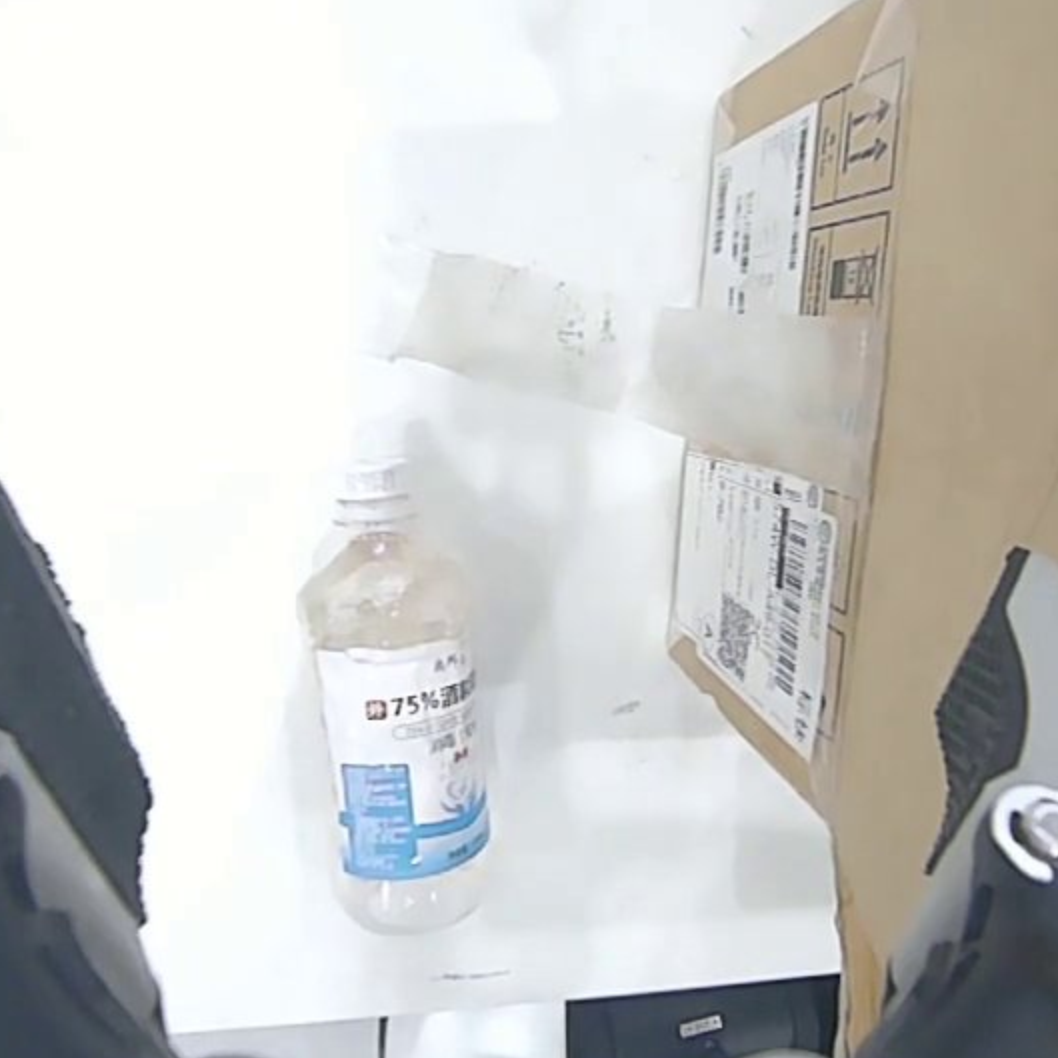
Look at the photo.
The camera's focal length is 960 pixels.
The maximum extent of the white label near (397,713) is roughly 0.087 metres.
